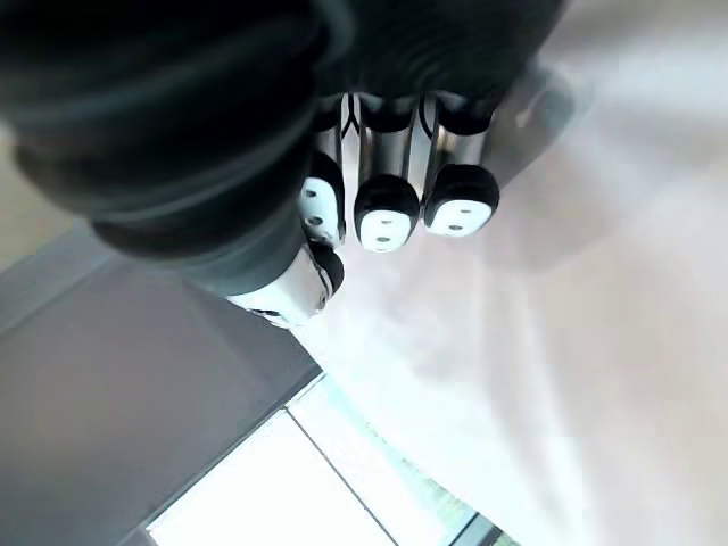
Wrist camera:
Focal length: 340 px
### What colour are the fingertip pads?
White with black edges

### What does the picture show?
A robotic hand with black and metallic fingers is seen close up in front of a pale, blurry, cloth-like surface.

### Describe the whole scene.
A robotic hand with dark parts, metallic finger segments and white fingertips reaches in from the top of the view. A pale, softly wrinkled surface that looks like fabric fills the right side. At the lower left, a grey surface borders a very bright, window-like area with thin dark lines.

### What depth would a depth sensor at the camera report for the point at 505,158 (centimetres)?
about 12.3 cm

